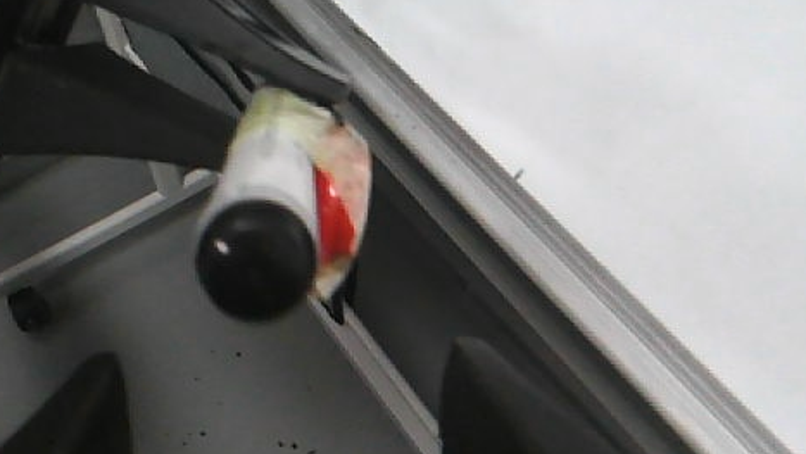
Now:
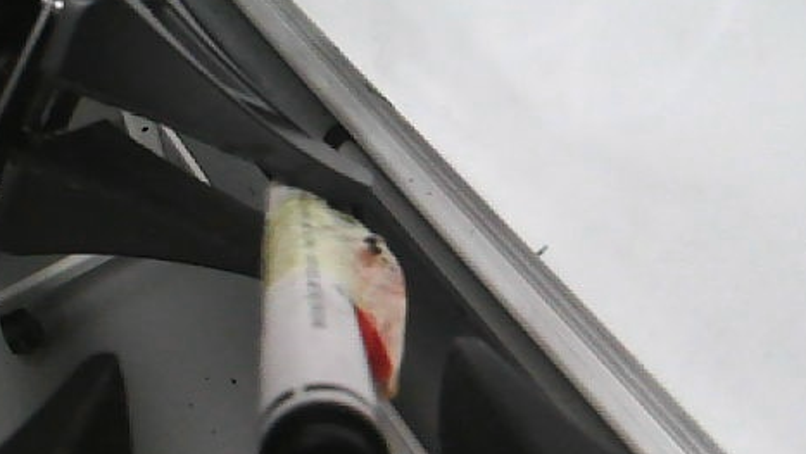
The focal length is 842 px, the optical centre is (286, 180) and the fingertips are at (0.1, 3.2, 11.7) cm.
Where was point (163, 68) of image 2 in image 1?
out of view
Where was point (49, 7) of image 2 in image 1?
out of view
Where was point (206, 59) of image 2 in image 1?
out of view
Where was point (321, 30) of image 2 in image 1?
out of view
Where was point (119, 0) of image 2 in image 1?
out of view
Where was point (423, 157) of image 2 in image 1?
[408, 94]
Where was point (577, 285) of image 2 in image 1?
[554, 206]
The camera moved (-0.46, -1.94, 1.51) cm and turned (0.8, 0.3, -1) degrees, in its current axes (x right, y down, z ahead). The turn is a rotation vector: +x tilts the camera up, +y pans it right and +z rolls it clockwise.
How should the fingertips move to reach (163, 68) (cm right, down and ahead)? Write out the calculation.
Match in image 1: out of view, so can't triangulate
Estimated depth ≈ 17.1 cm
Right of the camera = (x - centre x) × depth / focal length = (163 - 286) × 17.1 / 842 = -2.5 cm
Down from the camera = (y - centre y) × depth / focal length = (68 - 180) × 17.1 / 842 = -2.3 cm
Offset = (right, down, depth) - fingertips = (-2.5, -2.3, 17.1) - (0.1, 3.2, 11.7) = (-2.6, -5.5, 5.4) cm
Between the fingers? no
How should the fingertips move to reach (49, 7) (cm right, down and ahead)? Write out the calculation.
Match in image 1: out of view, so can't triangulate
Estimated depth ≈ 16.8 cm
Right of the camera = (x - centre x) × depth / focal length = (49 - 286) × 16.8 / 842 = -4.7 cm
Down from the camera = (y - centre y) × depth / focal length = (7 - 180) × 16.8 / 842 = -3.5 cm
Offset = (right, down, depth) - fingertips = (-4.7, -3.5, 16.8) - (0.1, 3.2, 11.7) = (-4.8, -6.7, 5.1) cm
Between the fingers? no
